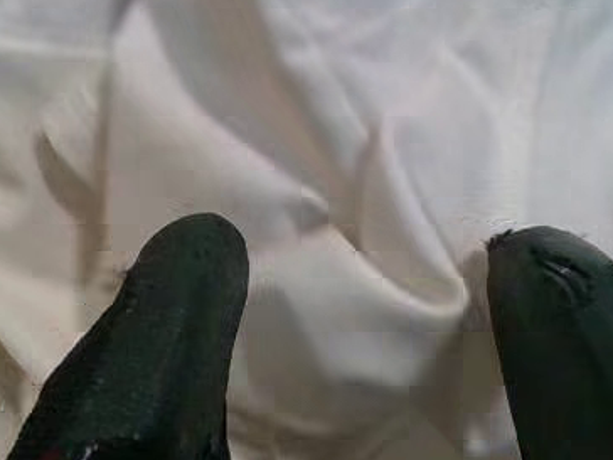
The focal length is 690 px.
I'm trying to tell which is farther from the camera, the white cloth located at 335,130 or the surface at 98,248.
The surface at 98,248

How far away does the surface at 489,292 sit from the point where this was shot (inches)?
Around 3.8 inches

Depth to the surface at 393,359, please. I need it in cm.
Around 10.6 centimeters

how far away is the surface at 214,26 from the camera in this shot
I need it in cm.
Around 11.9 centimeters

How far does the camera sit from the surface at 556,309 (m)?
Around 0.078 meters

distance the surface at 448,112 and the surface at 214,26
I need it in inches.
Around 1.7 inches

